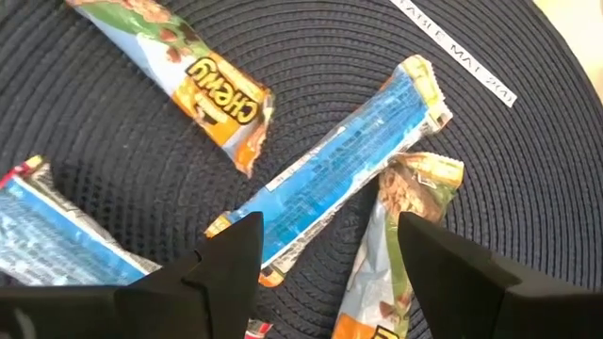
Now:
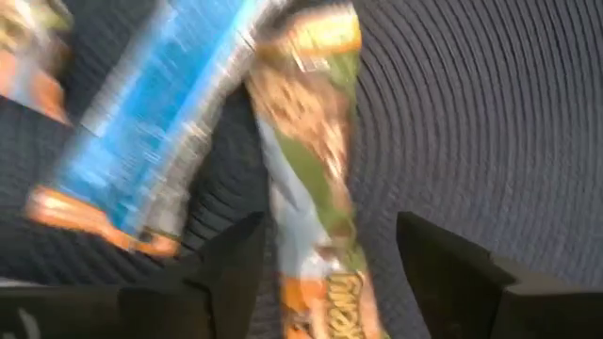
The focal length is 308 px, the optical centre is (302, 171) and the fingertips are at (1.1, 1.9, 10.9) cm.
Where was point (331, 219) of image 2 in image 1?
[401, 289]
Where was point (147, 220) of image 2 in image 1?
[275, 261]
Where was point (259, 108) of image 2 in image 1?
[382, 195]
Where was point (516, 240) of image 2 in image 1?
out of view
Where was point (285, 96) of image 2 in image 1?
[403, 194]
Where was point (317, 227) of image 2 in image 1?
[387, 289]
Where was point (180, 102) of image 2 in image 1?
[334, 187]
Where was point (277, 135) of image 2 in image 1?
[386, 214]
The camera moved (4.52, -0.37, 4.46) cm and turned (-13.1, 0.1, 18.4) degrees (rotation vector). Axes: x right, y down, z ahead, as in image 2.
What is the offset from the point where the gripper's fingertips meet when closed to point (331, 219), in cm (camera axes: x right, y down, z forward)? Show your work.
In image 1: (401, 289)
Lens distortion: small
With the camera's turn undone = (401, 289) rotated by (13.1, -0.1, -18.4) degrees = (416, 180)
Shift in x = 416 - 331 = 85 px
Pixels from centre = 416 - 302 = 114 px
Depth = (focal length * move right - pixels from centre * move ahead) / shift = (308 * 4.52 - 114 * 4.46) / 85 = (1392.16 - 508.44) / 85 = 883.72 / 85 = 10.4 cm
Right of the camera = (x - centre x) * depth / focal length = (331 - 302) * 10.4 / 308 = 1.0 cm
Down from the camera = (y - centre y) * depth / focal length = (219 - 171) * 10.4 / 308 = 1.6 cm
Offset = (right, down, depth) - fingertips = (1.0, 1.6, 10.4) - (1.1, 1.9, 10.9) = (-0.1, -0.3, -0.5) cm
Would closing now pinch that exact spot? yes
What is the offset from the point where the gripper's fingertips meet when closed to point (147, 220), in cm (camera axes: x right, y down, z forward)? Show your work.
In image 1: (275, 261)
Lens distortion: small
With the camera's turn undone = (275, 261) rotated by (13.1, -0.1, -18.4) degrees = (293, 193)
Shift in x = 293 - 147 = 146 px
Pixels from centre = 293 - 302 = -9 px
Depth = (focal length * move right - pixels from centre * move ahead) / shift = (308 * 4.52 - (-9) * 4.46) / 146 = (1392.16 - (-40.14)) / 146 = 1432.3 / 146 = 9.8 cm
Right of the camera = (x - centre x) * depth / focal length = (147 - 302) * 9.8 / 308 = -4.9 cm
Down from the camera = (y - centre y) * depth / focal length = (220 - 171) * 9.8 / 308 = 1.6 cm
Offset = (right, down, depth) - fingertips = (-4.9, 1.6, 9.8) - (1.1, 1.9, 10.9) = (-6.0, -0.3, -1.1) cm
Would closing now pinch that exact spot? no
